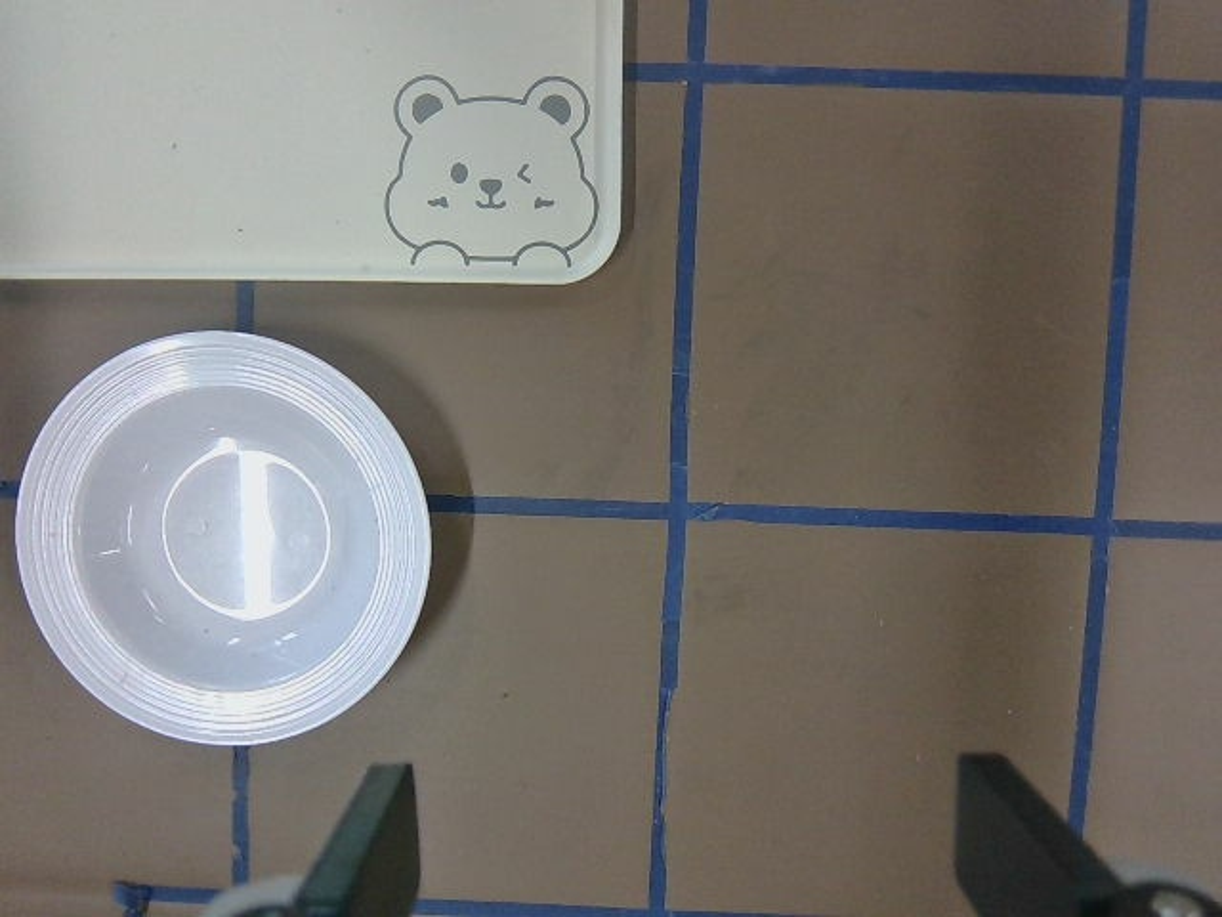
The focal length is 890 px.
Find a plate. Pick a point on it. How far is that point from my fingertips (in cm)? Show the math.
Where the fingertips would meet: pixel (680, 778), depth ≈ 16.0 cm
Plate: pixel (220, 533), depth ≈ 49.8 cm
Ahead = object depth − fingertip depth = 49.8 − 16.0 = 33.8 cm
Right of the fingertips ≈ -23.3 cm
Down from the fingertips ≈ -1.5 cm
Distance = √(ahead² + right² + down²) = √(33.8² + (-23.3)² + (-1.5)²) = 41.1 cm
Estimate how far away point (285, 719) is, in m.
0.484
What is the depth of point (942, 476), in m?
0.494
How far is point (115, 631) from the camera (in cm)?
48.4
